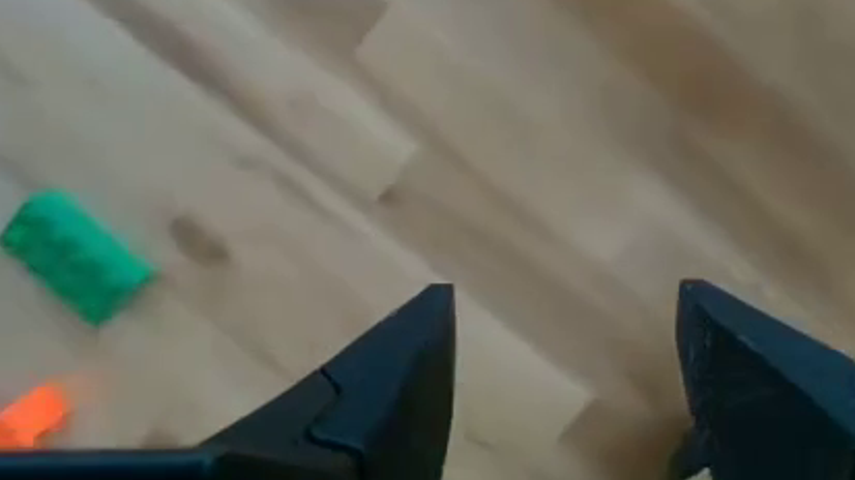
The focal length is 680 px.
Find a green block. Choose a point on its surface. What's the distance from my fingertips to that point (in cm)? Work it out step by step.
Where the fingertips would meet: pixel (575, 308), depth ~ 10.9 cm
Green block: pixel (94, 274), depth ~ 31.7 cm
Ahead = object depth - fingertip depth = 31.7 - 10.9 = 20.8 cm
Right of the fingertips ~ -20.8 cm
Down from the fingertips ~ 2.0 cm
Total distance = sqrt(ahead**2 + right**2 + down**2) = sqrt(20.8**2 + (-20.8)**2 + 2.0**2) = 29.5 cm
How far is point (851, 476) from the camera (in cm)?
6.0
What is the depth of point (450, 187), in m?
0.32
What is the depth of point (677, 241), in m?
0.32
